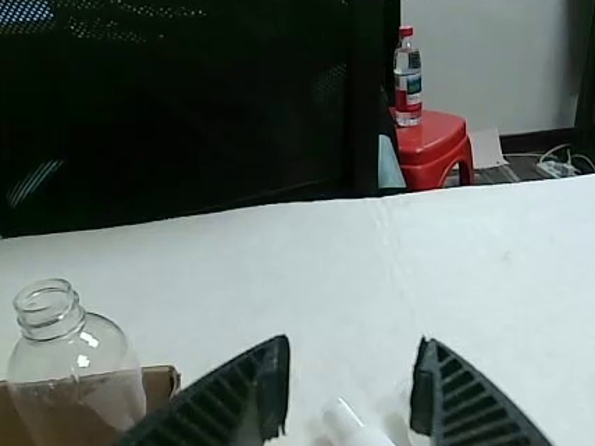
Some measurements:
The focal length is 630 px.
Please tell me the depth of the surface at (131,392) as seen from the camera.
~21.6 cm
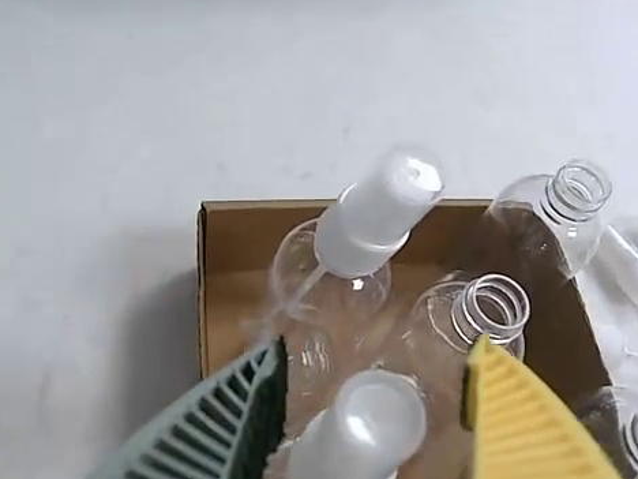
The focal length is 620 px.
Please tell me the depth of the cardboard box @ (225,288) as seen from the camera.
~25.3 cm
